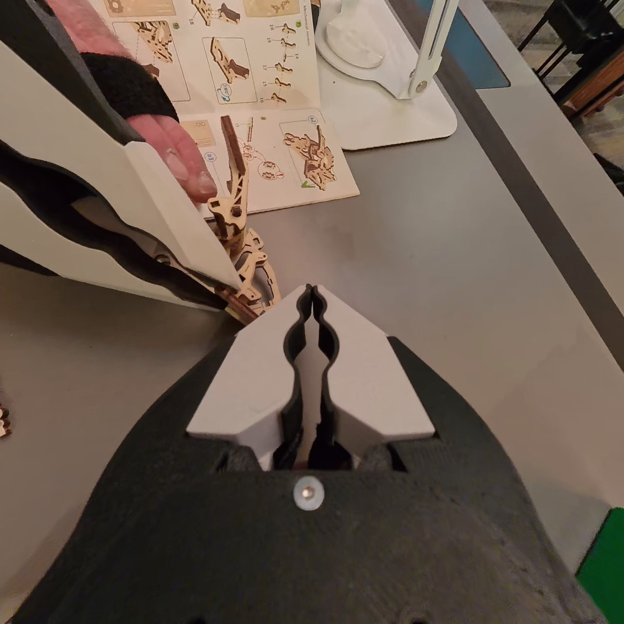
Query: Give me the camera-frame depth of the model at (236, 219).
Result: Looks like 12.1 centimetres.
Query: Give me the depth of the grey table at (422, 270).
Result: Looks like 21.1 centimetres.
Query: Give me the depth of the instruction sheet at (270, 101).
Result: Looks like 20.9 centimetres.
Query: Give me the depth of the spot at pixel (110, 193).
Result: Looks like 9.1 centimetres.
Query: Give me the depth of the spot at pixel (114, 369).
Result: Looks like 13.8 centimetres.
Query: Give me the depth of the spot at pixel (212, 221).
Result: Looks like 17.8 centimetres.
